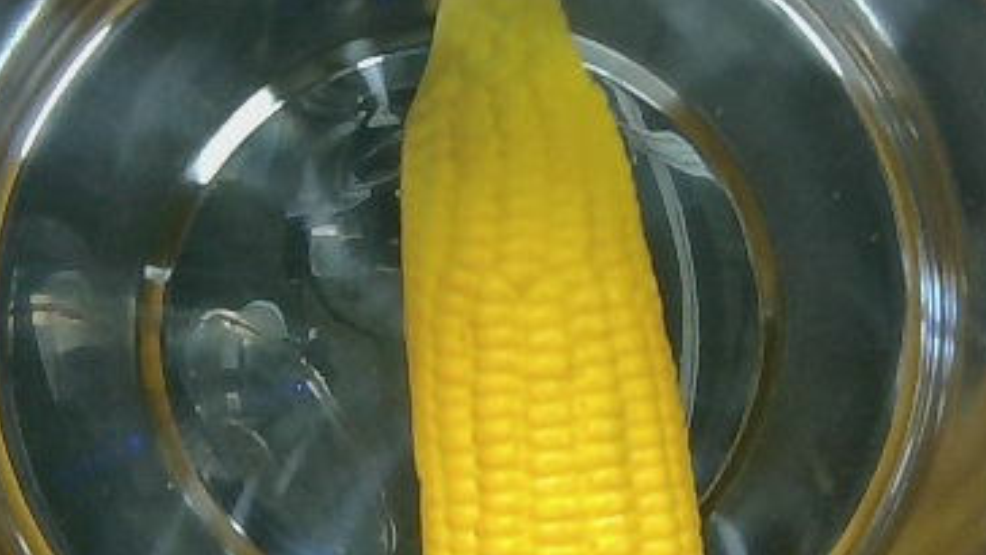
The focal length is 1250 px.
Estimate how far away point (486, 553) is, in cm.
20.2
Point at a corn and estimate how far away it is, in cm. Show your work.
Position in the image: (543, 377)
Edge pixels: (413, 404), (675, 378)
Size in pixels = √((675 - 413)² + (404 - 378)²) = 263 px
Actual size ≈ 4.4 cm
Depth = focal length × actual size / size in pixels = 1250 × 4.4 / 263 = 20.9 cm
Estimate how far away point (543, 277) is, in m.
0.207
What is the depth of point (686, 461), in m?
0.215
